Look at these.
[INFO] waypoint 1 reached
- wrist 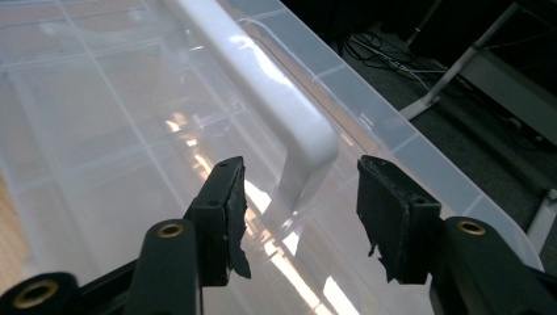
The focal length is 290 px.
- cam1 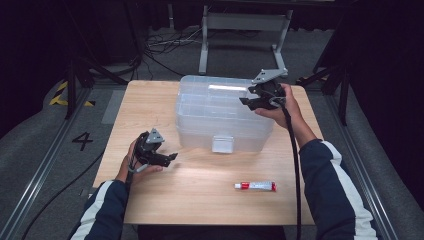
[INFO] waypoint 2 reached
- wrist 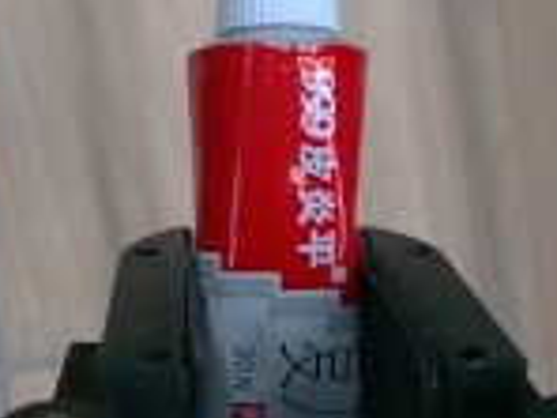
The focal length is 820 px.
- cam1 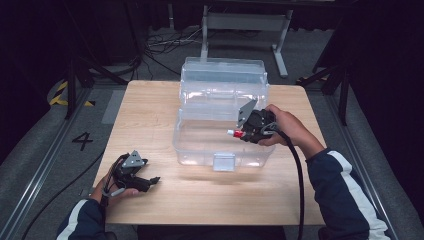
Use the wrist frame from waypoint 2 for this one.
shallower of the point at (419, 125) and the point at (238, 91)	The point at (238, 91)
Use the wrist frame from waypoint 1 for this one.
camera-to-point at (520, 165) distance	1.50 m
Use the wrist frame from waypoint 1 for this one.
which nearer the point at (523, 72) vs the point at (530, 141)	The point at (523, 72)
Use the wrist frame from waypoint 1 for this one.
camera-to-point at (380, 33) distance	1.88 m
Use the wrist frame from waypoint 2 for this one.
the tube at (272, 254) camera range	0.09 m
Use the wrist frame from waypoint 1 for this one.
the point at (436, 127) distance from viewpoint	1.51 m
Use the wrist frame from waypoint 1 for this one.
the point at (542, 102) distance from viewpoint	1.22 m
